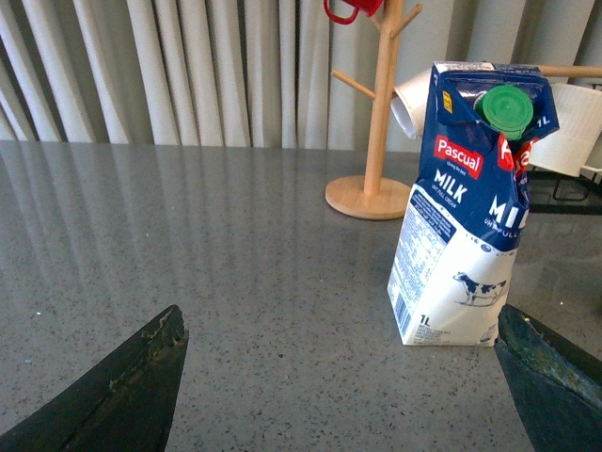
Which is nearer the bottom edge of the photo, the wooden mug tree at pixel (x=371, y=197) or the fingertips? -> the fingertips
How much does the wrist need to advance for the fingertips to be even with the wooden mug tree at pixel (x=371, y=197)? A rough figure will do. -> 39 centimeters
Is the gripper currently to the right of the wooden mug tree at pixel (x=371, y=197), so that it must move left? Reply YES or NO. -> NO
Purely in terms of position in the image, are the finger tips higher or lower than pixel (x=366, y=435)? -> higher
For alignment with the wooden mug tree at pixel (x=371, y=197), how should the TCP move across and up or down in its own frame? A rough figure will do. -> right 9 centimeters, then down 15 centimeters
